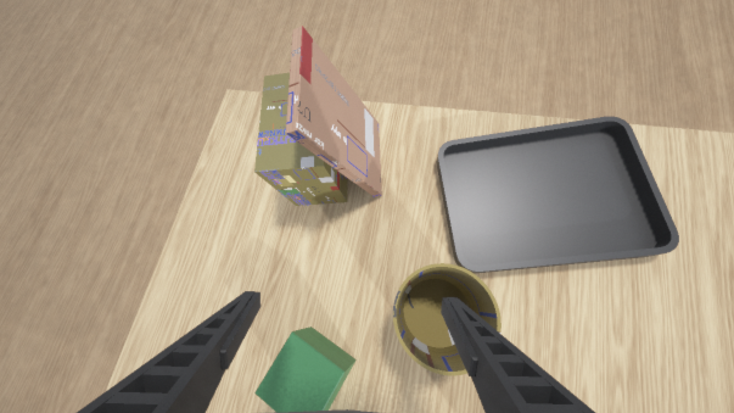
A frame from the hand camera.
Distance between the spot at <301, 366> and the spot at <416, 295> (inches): 3.2 inches
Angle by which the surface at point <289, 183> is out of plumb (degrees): 0 deg
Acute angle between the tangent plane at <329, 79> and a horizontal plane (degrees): 73 deg
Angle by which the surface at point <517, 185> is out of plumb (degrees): 90 deg
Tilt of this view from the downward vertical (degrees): 19 deg
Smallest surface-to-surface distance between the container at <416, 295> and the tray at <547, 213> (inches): 0.4 inches
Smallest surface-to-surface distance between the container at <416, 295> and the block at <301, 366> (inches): 1.4 inches
